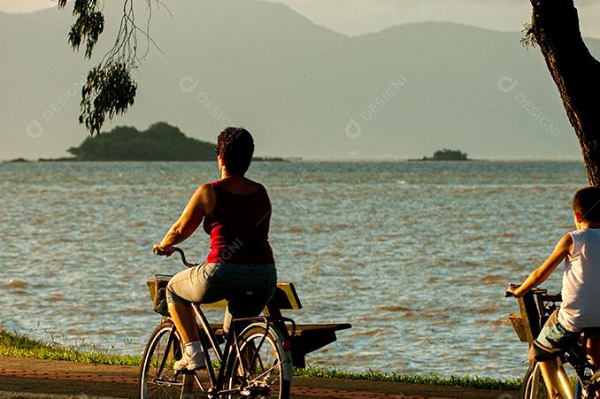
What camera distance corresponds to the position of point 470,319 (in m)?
62.6

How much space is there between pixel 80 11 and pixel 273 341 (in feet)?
80.8

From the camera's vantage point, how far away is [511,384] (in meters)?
28.2

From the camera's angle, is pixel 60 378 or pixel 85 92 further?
pixel 85 92

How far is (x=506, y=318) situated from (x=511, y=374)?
1716cm

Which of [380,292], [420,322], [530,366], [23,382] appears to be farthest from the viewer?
[380,292]

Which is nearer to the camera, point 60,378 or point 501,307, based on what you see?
point 60,378

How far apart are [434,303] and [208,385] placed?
1863 inches

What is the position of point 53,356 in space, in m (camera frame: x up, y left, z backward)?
(-1.76, 2.77, -33.22)

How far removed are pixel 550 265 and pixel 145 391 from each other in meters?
3.72

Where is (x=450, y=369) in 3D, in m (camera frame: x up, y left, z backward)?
(-2.67, -2.36, -46.48)

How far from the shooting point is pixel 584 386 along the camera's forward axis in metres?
18.7

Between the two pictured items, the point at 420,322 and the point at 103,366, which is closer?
the point at 103,366

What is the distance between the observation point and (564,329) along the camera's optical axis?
18961 millimetres

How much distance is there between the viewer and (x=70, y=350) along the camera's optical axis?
3700 centimetres

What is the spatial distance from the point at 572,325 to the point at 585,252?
1.59 ft

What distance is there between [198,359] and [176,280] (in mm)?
571

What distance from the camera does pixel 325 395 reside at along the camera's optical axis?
982 inches

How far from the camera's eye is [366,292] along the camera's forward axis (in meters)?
76.8

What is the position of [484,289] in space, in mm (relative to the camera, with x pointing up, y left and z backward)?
(-2413, -4933, -78959)

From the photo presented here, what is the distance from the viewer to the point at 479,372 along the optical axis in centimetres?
4533

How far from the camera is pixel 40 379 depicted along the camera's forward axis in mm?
27376

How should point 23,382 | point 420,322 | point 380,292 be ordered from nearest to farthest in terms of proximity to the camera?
point 23,382
point 420,322
point 380,292
